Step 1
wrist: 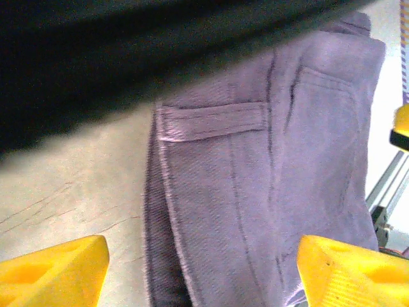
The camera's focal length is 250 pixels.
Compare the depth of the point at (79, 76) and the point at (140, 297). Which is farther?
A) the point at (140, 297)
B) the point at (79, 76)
A)
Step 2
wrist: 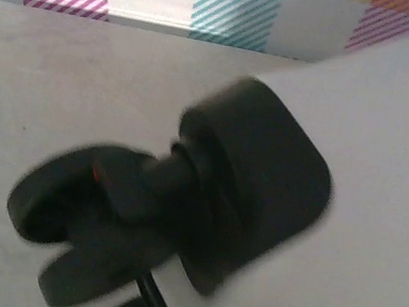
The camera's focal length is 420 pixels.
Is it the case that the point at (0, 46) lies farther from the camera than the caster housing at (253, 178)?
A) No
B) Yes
B)
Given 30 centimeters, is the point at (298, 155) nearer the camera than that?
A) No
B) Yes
B)
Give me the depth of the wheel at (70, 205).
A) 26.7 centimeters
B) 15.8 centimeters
B)
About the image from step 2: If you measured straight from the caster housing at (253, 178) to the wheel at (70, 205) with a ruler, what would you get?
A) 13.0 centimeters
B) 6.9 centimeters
B)
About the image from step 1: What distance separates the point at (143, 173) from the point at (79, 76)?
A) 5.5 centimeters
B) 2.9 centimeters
A)
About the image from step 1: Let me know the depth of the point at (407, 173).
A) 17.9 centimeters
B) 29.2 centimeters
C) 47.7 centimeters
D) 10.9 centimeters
C)
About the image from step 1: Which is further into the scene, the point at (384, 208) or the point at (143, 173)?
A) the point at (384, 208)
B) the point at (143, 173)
A)
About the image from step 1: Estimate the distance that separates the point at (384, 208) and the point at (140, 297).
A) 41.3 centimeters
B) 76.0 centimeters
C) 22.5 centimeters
A)
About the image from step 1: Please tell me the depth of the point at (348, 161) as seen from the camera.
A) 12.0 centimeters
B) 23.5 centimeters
B)
